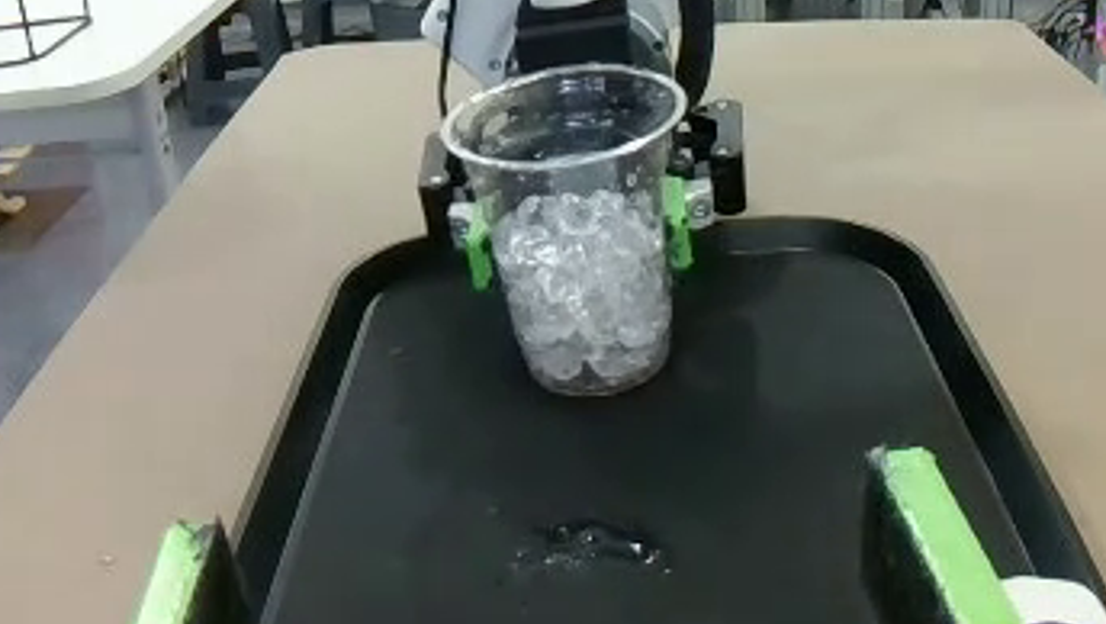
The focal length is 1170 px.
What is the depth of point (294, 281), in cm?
55.1
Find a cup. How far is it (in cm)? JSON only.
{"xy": [557, 220], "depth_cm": 41.5}
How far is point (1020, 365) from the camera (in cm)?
43.5
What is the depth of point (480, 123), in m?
0.452
